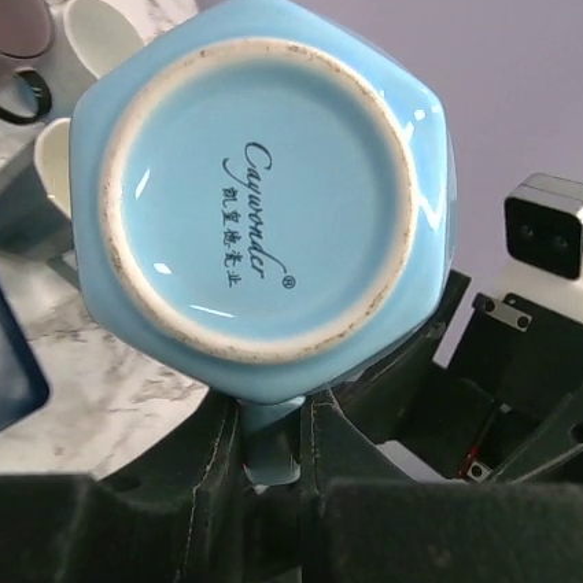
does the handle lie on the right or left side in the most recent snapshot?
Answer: Left
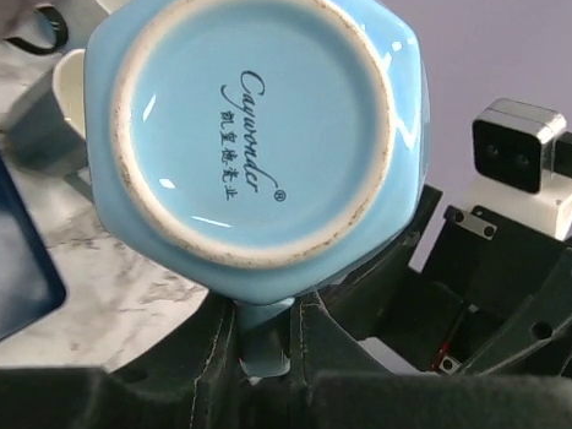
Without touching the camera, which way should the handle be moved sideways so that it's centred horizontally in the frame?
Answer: Right
